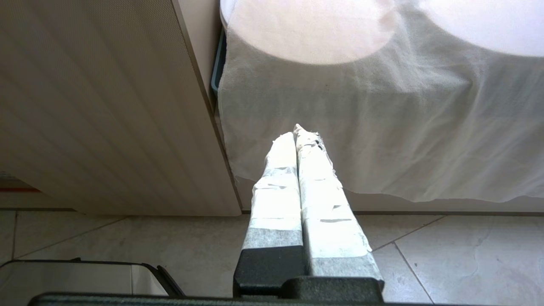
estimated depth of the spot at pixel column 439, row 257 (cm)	63.8
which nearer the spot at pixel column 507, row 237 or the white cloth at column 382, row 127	white cloth at column 382, row 127
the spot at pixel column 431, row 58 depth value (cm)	33.9
